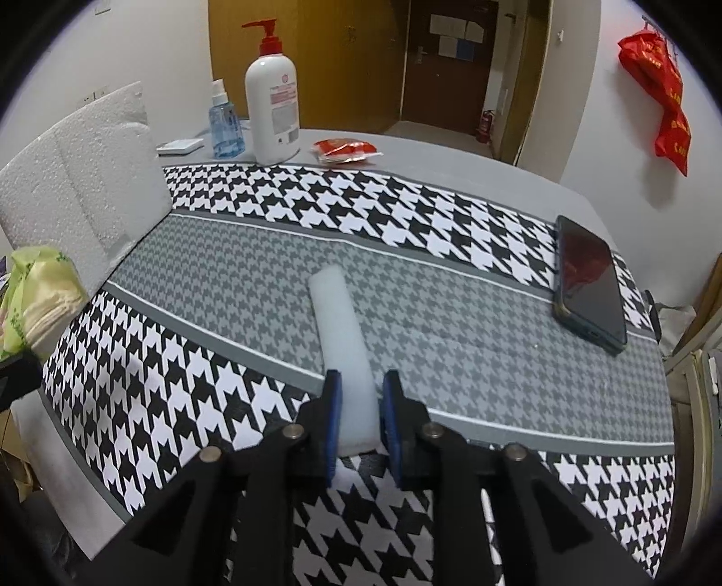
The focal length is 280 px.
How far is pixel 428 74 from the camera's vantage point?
2.460 m

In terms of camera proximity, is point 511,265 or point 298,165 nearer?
point 511,265

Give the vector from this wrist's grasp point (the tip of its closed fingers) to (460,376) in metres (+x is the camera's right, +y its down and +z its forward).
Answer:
(0.053, 0.001, 0.012)

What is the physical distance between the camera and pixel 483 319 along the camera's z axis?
6.50 inches

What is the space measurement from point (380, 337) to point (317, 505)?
9.5 cm

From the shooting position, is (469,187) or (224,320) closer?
(224,320)

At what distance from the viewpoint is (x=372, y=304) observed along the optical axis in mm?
170

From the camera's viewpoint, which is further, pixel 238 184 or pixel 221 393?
pixel 238 184

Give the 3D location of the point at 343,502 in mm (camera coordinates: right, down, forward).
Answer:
(-8, 87, 100)

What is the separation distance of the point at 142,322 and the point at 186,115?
1355 mm

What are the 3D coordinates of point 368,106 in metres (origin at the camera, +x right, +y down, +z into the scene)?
(0.063, -1.757, 1.962)

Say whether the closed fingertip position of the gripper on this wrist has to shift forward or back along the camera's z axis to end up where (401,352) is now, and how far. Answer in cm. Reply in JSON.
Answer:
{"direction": "forward", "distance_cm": 2.1}

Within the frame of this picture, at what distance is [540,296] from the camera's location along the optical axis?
18.0 cm

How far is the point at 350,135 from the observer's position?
0.380m

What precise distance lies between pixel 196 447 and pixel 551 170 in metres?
1.494

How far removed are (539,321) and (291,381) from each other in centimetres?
16.6

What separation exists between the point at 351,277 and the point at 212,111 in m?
0.349

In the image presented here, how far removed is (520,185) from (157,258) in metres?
0.432

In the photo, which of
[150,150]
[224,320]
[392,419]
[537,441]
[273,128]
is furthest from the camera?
[273,128]

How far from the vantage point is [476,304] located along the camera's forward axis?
17.3 centimetres

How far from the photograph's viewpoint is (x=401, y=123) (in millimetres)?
2962

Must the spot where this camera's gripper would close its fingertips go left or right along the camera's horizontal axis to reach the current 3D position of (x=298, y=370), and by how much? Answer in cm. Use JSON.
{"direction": "left", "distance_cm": 3.4}

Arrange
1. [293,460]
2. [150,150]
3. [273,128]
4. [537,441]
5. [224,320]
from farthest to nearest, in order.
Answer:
[273,128], [150,150], [224,320], [537,441], [293,460]

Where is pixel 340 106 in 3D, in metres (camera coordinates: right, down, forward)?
(-0.143, -1.356, 1.511)

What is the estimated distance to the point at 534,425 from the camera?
0.120 meters

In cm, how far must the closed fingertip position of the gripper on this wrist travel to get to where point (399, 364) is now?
2.6

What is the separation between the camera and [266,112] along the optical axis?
9.67 inches
